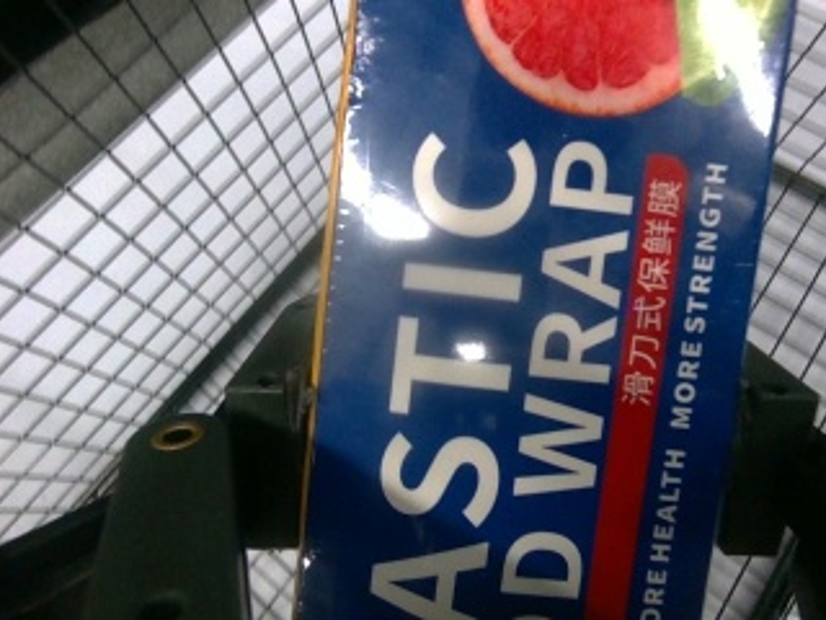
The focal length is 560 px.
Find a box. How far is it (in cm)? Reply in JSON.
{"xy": [556, 140], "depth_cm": 5.7}
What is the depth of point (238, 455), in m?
0.064
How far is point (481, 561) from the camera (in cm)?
6.2
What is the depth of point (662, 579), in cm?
6.2
